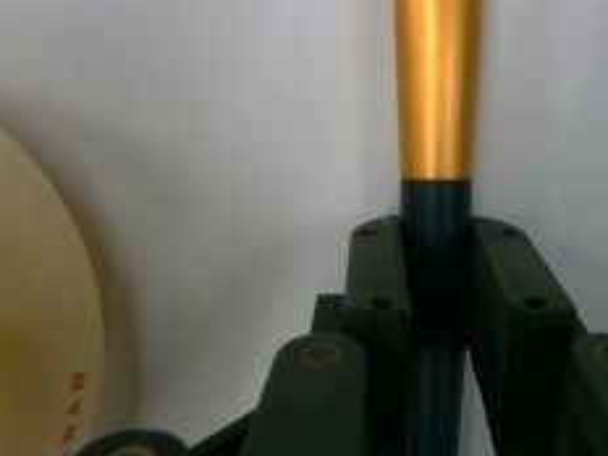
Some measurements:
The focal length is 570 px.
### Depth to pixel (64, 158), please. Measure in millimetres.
Close to 119 millimetres.

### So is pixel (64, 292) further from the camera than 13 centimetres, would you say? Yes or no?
No.

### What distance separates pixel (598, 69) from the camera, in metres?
Somewhere near 0.095 metres.

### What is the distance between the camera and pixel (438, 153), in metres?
I'd estimate 0.082 metres.

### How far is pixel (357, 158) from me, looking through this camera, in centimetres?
Around 10.7 centimetres.

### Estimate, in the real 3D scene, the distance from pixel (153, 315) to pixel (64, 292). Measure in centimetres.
My estimate is 2.3 centimetres.

